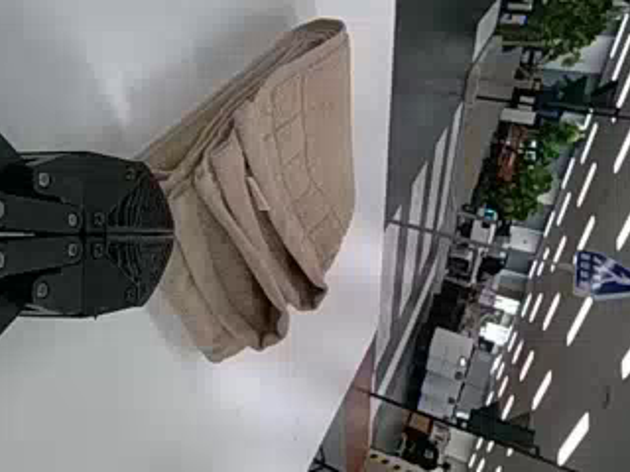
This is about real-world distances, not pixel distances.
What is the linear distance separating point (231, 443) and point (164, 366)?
17.3cm

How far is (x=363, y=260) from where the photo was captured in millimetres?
672

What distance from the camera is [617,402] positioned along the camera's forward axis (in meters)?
4.848

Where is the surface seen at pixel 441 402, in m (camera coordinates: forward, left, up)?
(8.480, -2.534, -3.319)

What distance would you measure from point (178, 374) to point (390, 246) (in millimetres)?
4256

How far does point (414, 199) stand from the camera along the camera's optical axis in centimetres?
491.8

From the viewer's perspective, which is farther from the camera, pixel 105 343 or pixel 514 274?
pixel 514 274

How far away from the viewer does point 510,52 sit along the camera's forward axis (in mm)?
8520

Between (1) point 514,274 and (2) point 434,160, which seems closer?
(2) point 434,160

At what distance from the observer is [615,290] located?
9.414 feet

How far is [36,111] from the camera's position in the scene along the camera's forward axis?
7.80 inches

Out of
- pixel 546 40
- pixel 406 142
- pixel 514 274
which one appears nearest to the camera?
pixel 406 142

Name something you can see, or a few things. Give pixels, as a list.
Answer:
- small pale tag (258, 195)

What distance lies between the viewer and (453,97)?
554.6 centimetres

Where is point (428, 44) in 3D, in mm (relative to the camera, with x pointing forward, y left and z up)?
(3883, -1039, 1762)

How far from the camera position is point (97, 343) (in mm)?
270

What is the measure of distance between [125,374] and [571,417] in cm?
739.8

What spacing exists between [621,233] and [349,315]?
24.805ft
